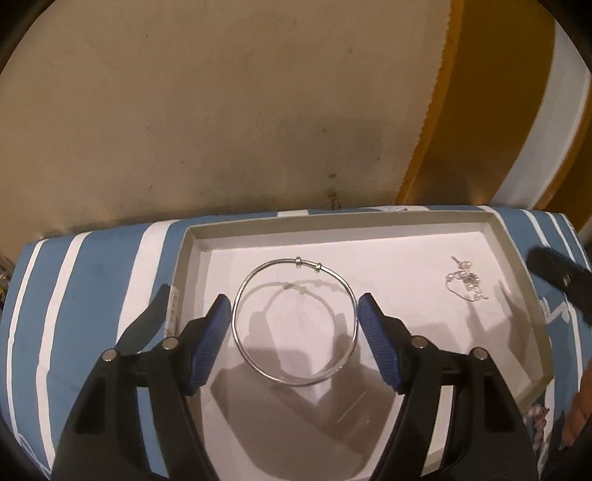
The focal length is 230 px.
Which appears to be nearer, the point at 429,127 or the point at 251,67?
the point at 251,67

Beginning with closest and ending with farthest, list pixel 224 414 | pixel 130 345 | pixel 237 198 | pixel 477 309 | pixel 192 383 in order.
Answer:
pixel 192 383, pixel 224 414, pixel 130 345, pixel 477 309, pixel 237 198

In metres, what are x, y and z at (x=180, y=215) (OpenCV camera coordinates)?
(-0.138, -0.031, 0.248)

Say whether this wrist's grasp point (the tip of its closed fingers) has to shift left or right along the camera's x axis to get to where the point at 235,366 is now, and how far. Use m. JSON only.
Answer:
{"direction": "left", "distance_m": 0.039}

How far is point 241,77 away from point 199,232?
12.6cm

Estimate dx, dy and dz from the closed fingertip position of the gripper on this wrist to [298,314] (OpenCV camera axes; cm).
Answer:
(0.3, 1.6, 2.2)

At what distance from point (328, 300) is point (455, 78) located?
0.211 metres

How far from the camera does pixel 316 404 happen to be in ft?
0.378

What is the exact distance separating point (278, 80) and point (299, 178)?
103 millimetres

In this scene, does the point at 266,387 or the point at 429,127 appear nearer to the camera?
the point at 266,387

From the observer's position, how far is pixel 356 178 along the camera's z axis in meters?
0.226

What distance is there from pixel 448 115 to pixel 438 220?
9.9 centimetres

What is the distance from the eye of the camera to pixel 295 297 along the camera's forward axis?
0.160m

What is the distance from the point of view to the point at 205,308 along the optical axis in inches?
6.00

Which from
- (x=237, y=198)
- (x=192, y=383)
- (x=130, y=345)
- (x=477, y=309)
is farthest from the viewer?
(x=237, y=198)

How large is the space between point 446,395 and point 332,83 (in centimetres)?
25.3

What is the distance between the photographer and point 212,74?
0.130 metres

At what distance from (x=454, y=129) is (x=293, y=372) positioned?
24.1 cm

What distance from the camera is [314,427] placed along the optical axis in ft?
0.347

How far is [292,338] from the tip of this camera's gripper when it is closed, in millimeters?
32

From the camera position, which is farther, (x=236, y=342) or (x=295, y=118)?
(x=295, y=118)

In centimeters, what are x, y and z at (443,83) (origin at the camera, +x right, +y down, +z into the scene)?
(12.5, -13.3, 12.5)

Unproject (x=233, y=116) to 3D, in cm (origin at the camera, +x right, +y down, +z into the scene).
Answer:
(-5.1, -10.4, 16.4)

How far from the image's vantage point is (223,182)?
219 millimetres

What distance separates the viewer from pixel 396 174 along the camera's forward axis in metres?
0.220

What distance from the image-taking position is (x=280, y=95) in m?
0.152

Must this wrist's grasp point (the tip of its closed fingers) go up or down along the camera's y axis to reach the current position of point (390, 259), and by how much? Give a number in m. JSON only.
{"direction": "up", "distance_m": 0.019}
